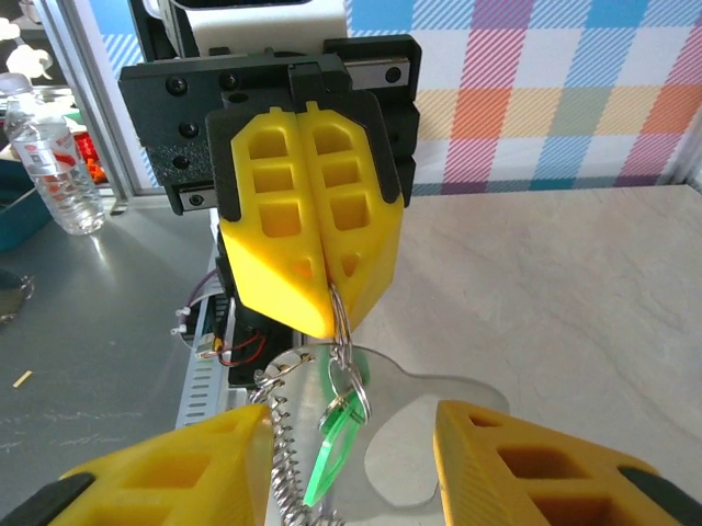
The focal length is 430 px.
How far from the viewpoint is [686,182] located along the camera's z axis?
0.821 m

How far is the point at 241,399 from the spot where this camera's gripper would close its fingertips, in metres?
0.398

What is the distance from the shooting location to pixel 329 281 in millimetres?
111

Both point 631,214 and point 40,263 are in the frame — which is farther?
point 631,214

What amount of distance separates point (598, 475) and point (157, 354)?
1.680ft

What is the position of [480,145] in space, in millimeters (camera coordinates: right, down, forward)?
(238, -211, 758)

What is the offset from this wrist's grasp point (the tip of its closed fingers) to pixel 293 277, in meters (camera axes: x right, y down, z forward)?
(-0.015, -0.032, 0.015)

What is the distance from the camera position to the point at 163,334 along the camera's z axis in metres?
0.521

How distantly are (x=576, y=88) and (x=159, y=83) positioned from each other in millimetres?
758

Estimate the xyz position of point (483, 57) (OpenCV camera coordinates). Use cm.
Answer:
(21.0, -31.8, 65.6)

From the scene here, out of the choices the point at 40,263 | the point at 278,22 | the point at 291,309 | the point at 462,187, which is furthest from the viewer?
the point at 462,187

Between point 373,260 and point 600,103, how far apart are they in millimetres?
795

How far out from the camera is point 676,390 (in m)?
0.469

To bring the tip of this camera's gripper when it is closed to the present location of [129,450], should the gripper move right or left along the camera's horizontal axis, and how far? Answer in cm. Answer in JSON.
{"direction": "left", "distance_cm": 3.8}

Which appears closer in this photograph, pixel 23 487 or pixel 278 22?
pixel 278 22

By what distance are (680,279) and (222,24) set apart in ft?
2.262

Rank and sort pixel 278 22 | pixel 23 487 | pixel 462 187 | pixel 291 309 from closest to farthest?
pixel 291 309
pixel 278 22
pixel 23 487
pixel 462 187

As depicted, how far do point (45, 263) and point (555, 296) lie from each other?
0.710 m

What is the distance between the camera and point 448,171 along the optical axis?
0.789 m

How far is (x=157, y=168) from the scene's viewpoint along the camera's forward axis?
0.152 meters

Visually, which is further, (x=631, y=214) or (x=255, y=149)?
(x=631, y=214)

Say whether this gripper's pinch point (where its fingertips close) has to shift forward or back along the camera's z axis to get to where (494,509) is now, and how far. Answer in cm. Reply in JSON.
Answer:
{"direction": "back", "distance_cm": 3.5}

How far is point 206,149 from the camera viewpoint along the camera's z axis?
15.1 cm

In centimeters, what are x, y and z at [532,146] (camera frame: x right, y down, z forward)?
(33.5, -21.3, 77.0)

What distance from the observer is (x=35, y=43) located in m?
0.939

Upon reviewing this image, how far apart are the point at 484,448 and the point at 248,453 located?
4.0 cm

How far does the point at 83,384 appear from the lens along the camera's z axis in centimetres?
46.7
